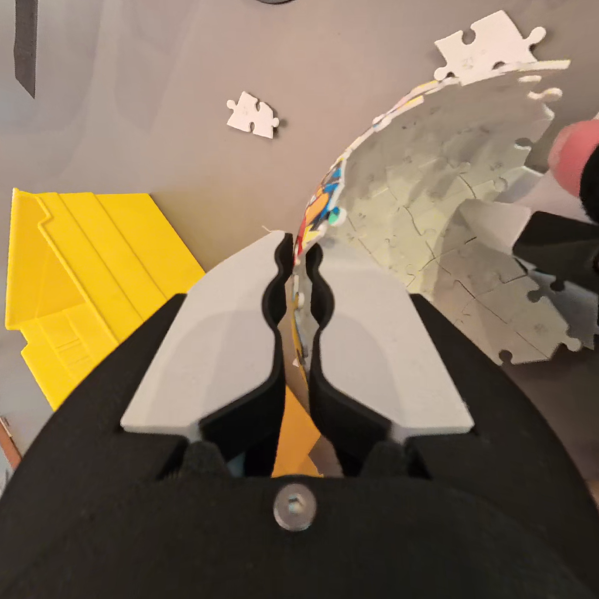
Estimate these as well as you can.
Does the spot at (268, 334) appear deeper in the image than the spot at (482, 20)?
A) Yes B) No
B

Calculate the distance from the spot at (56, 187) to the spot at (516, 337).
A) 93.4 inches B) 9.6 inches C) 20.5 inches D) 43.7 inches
C

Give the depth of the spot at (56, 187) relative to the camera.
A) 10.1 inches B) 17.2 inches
B

